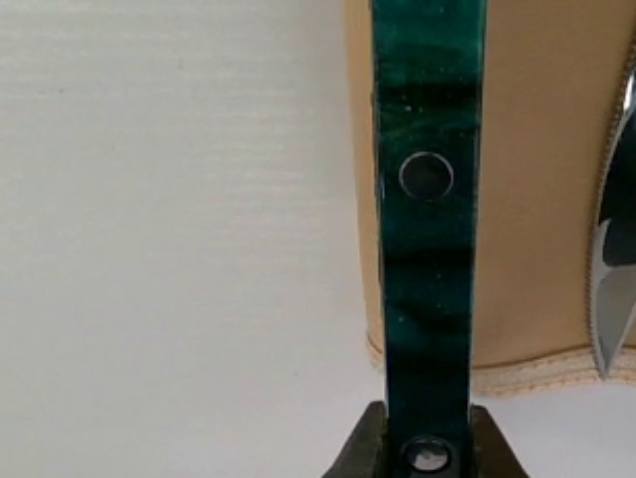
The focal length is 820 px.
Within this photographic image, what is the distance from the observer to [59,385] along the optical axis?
211 millimetres

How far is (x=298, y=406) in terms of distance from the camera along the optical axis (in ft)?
0.69

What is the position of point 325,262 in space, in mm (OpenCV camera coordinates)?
(2, 5, 171)

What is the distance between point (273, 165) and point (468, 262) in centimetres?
6.4

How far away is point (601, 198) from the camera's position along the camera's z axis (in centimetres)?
13.4

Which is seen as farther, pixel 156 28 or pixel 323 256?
pixel 323 256

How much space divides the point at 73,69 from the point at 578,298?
0.10m

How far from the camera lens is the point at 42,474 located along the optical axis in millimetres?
246

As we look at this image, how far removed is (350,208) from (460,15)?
0.265 ft

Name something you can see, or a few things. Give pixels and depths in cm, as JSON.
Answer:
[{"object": "fork", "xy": [433, 65], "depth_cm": 8.4}]

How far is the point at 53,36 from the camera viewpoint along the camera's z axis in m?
0.14

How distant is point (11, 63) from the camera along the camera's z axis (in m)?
0.14

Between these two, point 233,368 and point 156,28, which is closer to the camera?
point 156,28

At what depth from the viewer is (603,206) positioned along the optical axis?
0.14 metres

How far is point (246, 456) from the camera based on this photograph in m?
0.23

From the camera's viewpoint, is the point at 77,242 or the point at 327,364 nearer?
the point at 77,242

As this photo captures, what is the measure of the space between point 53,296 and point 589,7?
12.7 centimetres

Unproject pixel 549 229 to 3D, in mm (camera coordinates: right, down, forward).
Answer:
(41, -2, 141)
